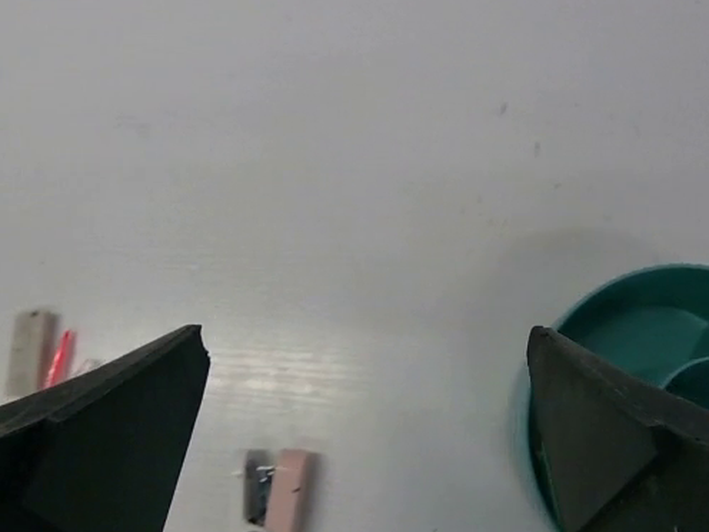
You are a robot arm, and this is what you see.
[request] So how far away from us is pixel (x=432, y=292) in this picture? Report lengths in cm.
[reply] ~35.0 cm
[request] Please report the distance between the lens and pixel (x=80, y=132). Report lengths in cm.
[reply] ~41.6 cm
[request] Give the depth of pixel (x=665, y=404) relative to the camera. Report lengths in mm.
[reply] ~89 mm
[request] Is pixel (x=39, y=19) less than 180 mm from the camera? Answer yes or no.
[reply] No
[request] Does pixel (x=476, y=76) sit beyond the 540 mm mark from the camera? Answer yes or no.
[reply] No
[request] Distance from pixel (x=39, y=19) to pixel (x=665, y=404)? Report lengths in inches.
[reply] ~20.2 in
